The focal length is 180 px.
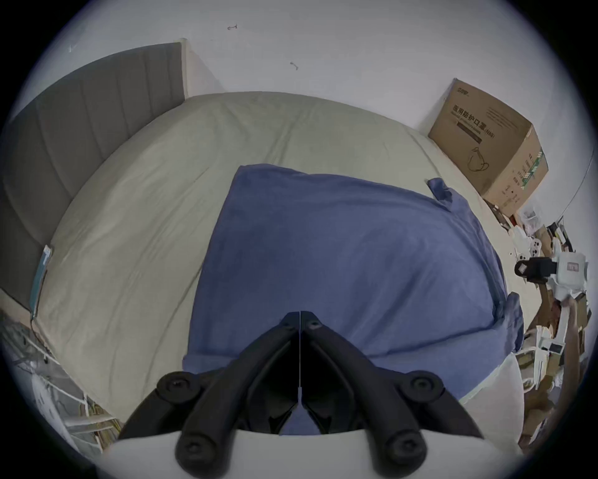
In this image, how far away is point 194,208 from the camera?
21.9 centimetres

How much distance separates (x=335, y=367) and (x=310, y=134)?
0.469 m

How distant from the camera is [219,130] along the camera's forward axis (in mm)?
361

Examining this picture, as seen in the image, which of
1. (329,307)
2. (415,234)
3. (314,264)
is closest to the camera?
(329,307)

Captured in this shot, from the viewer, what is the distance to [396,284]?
202 millimetres

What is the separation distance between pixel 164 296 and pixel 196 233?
0.086 m

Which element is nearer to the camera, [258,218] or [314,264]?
[314,264]

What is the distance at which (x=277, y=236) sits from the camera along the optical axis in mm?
214

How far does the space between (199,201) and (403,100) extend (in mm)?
1153

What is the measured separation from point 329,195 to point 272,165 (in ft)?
0.383

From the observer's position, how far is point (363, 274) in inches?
8.02

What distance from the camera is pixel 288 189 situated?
26.5 cm

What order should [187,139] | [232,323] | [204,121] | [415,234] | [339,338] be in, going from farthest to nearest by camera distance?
1. [204,121]
2. [187,139]
3. [415,234]
4. [232,323]
5. [339,338]

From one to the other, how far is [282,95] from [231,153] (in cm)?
61.9

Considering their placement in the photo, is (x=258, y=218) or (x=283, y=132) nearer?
(x=258, y=218)

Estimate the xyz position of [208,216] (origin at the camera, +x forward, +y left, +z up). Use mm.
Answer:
(215, 121, 32)

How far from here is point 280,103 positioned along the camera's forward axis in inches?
22.03

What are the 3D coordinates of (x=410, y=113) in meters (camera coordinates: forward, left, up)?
(0.750, -0.671, 0.767)

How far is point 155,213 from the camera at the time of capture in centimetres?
20.5

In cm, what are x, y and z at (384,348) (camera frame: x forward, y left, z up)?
(15.5, -9.2, -11.6)

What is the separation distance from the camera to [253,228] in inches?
8.46

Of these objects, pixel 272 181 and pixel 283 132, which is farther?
pixel 283 132

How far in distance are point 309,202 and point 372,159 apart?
0.826 feet
